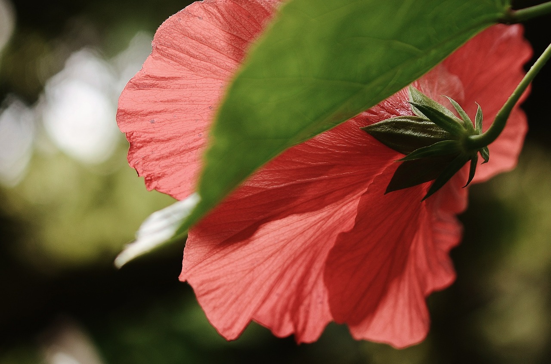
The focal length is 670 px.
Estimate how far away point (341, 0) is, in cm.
9.9
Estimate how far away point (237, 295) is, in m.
0.159
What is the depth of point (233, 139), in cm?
9.6
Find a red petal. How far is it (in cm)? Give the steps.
Location: (283, 235)
Edge pixels: (215, 326), (365, 121)
Size in the image = sqrt((365 - 215)^2 + (326 - 121)^2) = 254 px
True size ≈ 5.8 cm
Depth = focal length * true size / size in the image = 670 * 5.8 / 254 = 15.3 cm
